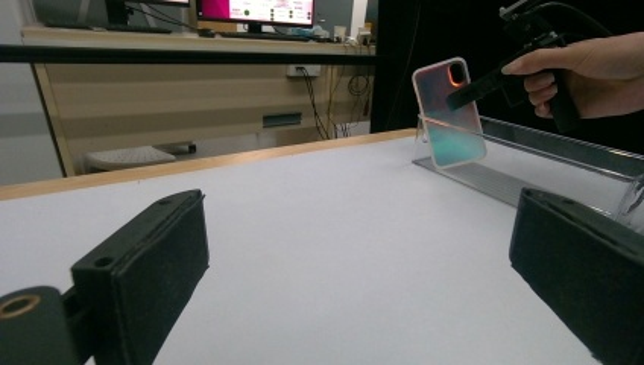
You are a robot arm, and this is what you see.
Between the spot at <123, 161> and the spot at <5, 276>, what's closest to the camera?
The spot at <5, 276>
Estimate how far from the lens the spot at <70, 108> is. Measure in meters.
About 1.141 meters
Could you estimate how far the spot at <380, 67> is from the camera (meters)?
About 1.469 meters
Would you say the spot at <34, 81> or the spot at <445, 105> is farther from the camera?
The spot at <34, 81>
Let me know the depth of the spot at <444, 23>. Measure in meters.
About 1.212 meters
